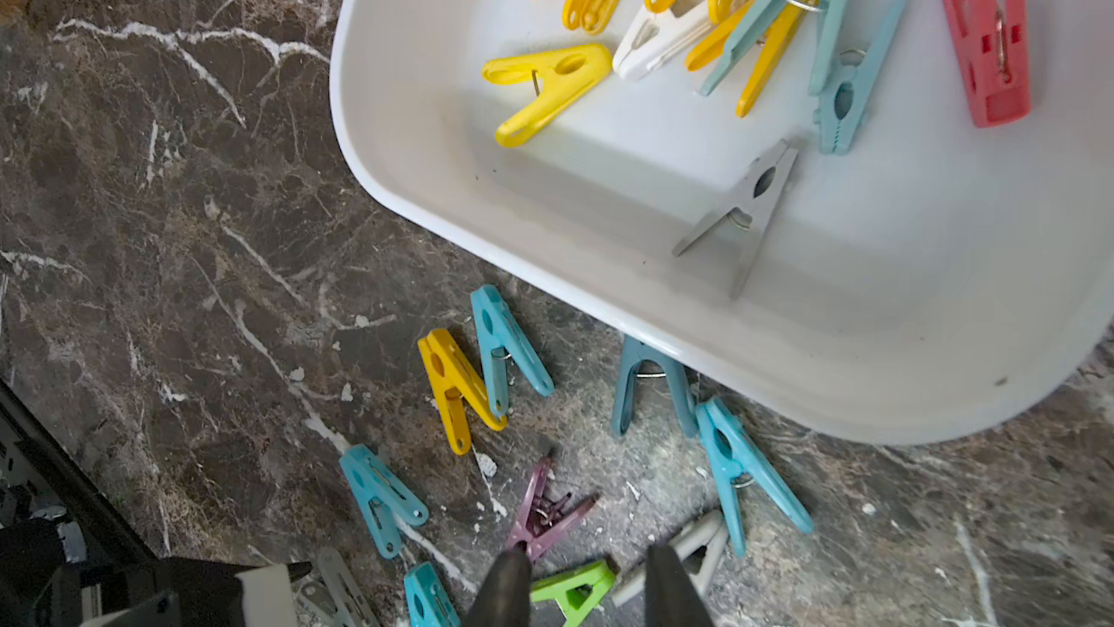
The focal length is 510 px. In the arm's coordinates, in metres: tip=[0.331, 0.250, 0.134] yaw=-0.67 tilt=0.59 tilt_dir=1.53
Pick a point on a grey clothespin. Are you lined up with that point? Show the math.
Grey clothespin: at (754, 195)
Where the gripper would land: (690, 431)
Error right in the picture ~ 0.022 m
Error up in the picture ~ 0.085 m
Picture right, in the arm's axes = (cos(yaw), sin(yaw)) = (cos(-0.67), sin(-0.67)) = (0.784, -0.621)
Picture up, in the arm's axes = (-sin(yaw), cos(yaw)) = (0.621, 0.784)
Move = error right * picture right + error up * picture up = 0.022 * (0.784, -0.621) + 0.085 * (0.621, 0.784) = (0.070, 0.053) m
Target = tip + move = (0.331, 0.250) + (0.070, 0.053) = (0.401, 0.303) m
Length of the move = sqrt(0.070**2 + 0.053**2) = 0.088 m
Lined up (within 0.02 m)? 0.088 >= 0.02, so no
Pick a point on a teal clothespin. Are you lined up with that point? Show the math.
Teal clothespin: at (733, 455)
Where the gripper would land: (690, 431)
Error right in the picture ~ 0.015 m
Error up in the picture ~ -0.008 m
Picture right, in the arm's axes = (cos(yaw), sin(yaw)) = (cos(-0.67), sin(-0.67)) = (0.784, -0.621)
Picture up, in the arm's axes = (-sin(yaw), cos(yaw)) = (0.621, 0.784)
Move = error right * picture right + error up * picture up = 0.015 * (0.784, -0.621) + (-0.008) * (0.621, 0.784) = (0.007, -0.016) m
Target = tip + move = (0.331, 0.250) + (0.007, -0.016) = (0.338, 0.234) m
Length of the move = sqrt(0.007**2 + (-0.016)**2) = 0.017 m
Lined up (within 0.02 m)? 0.017 < 0.02, so yes
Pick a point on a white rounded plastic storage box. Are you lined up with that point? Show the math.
White rounded plastic storage box: at (958, 248)
Where the gripper would land: (690, 431)
Error right in the picture ~ 0.089 m
Error up in the picture ~ 0.064 m
Picture right, in the arm's axes = (cos(yaw), sin(yaw)) = (cos(-0.67), sin(-0.67)) = (0.784, -0.621)
Picture up, in the arm's axes = (-sin(yaw), cos(yaw)) = (0.621, 0.784)
Move = error right * picture right + error up * picture up = 0.089 * (0.784, -0.621) + 0.064 * (0.621, 0.784) = (0.110, -0.005) m
Target = tip + move = (0.331, 0.250) + (0.110, -0.005) = (0.441, 0.245) m
Length of the move = sqrt(0.110**2 + (-0.005)**2) = 0.110 m
Lined up (within 0.02 m)? 0.110 >= 0.02, so no
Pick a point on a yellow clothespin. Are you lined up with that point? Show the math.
Yellow clothespin: at (568, 70)
Where the gripper would land: (690, 431)
Error right in the picture ~ -0.052 m
Error up in the picture ~ 0.138 m
Picture right, in the arm's axes = (cos(yaw), sin(yaw)) = (cos(-0.67), sin(-0.67)) = (0.784, -0.621)
Picture up, in the arm's axes = (-sin(yaw), cos(yaw)) = (0.621, 0.784)
Move = error right * picture right + error up * picture up = -0.052 * (0.784, -0.621) + 0.138 * (0.621, 0.784) = (0.045, 0.140) m
Target = tip + move = (0.331, 0.250) + (0.045, 0.140) = (0.376, 0.390) m
Length of the move = sqrt(0.045**2 + 0.140**2) = 0.147 m
Lined up (within 0.02 m)? 0.147 >= 0.02, so no
